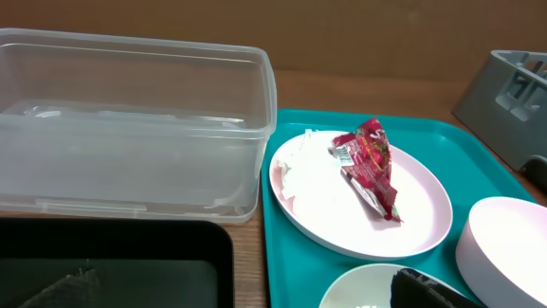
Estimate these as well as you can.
Lateral offset, tool tip to the wrapper seen at 371,166? A rough figure will do.
=> 0.14 m to the right.
how far ahead of the gripper tips is the plate seen at 322,205 along its axis
A rough figure will do.
=> 0.20 m.
Give me the range from the camera to the wrapper seen at 371,166. A rough figure will do.
=> 0.34 m.
